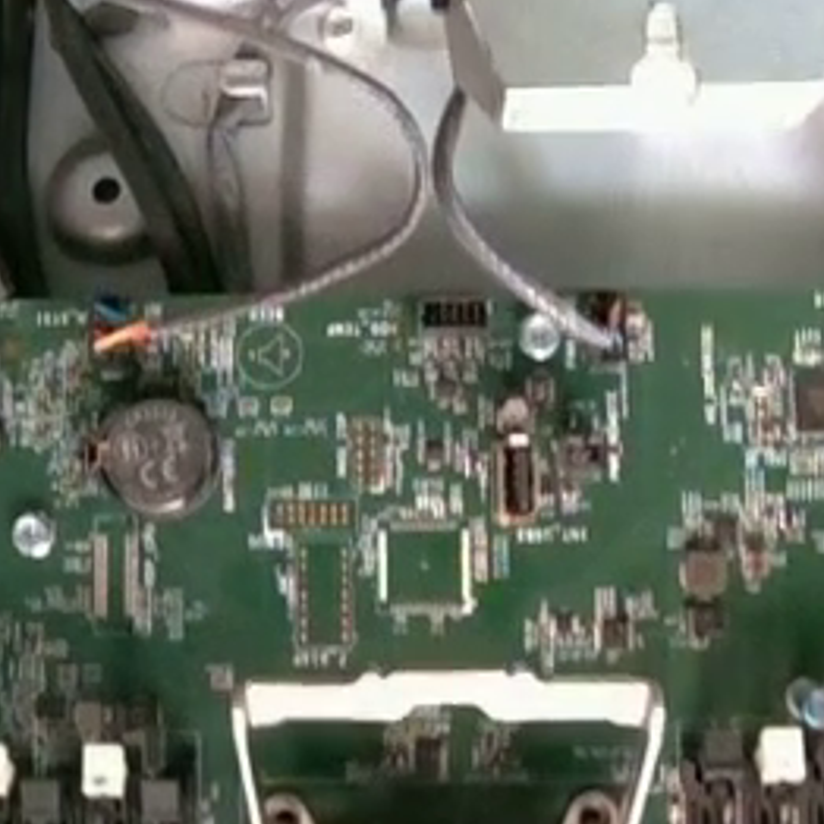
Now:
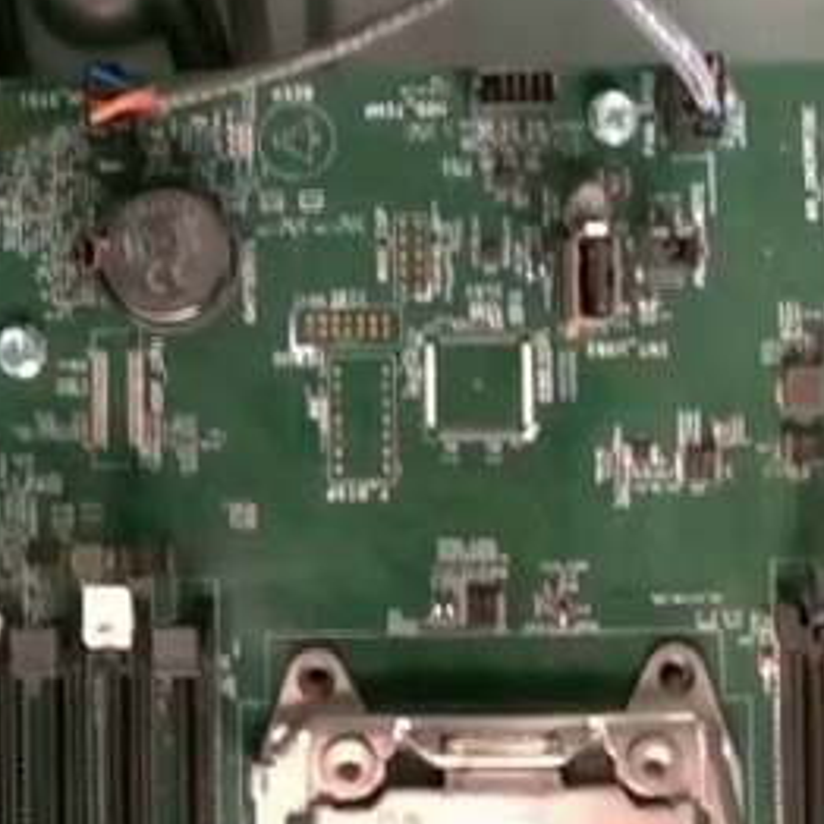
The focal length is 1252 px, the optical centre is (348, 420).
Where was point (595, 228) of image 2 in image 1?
[519, 439]
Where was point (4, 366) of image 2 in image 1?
[20, 547]
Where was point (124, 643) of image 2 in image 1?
[117, 792]
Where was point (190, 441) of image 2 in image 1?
[177, 612]
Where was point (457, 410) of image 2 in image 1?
[406, 587]
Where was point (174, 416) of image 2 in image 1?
[163, 590]
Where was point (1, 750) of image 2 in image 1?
out of view
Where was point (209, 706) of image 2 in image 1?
out of view
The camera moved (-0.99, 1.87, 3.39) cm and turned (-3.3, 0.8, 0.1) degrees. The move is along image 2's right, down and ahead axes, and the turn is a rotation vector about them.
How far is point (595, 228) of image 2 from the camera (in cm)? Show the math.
Match in image 1: (519, 439)
Lens distortion: small
With the camera's turn undone = (519, 439) rotated by (3.3, -0.8, -0.1) degrees = (501, 367)
Disparity in y = 367 - 228 = 139 px
Pixels from centre = 367 - 420 = -53 px
Depth = (focal length * move down - pixels from centre * move ahead) / disparity = (1252 * 1.87 - (-53) * 3.39) / 139 = (2341.24 - (-179.67)) / 139 = 2520.91 / 139 = 18.1 cm
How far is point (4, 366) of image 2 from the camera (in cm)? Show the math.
Match in image 1: (20, 547)
Lens distortion: small
With the camera's turn undone = (20, 547) rotated by (3.3, -0.8, -0.1) degrees = (3, 475)
Disparity in y = 475 - 366 = 109 px
Pixels from centre = 475 - 420 = 55 px
Depth = (focal length * move down - pixels from centre * move ahead) / disparity = (1252 * 1.87 - 55 * 3.39) / 109 = (2341.24 - 186.45) / 109 = 2154.79 / 109 = 19.8 cm
